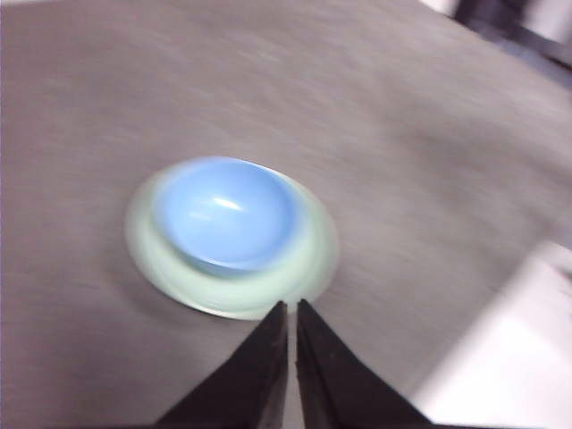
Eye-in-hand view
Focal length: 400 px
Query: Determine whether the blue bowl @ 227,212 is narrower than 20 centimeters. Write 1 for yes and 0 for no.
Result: 1
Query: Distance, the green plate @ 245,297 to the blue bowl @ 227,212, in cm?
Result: 11.0 centimeters
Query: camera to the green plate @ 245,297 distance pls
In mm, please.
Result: 398 millimeters
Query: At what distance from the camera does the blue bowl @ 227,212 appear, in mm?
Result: 462 millimeters
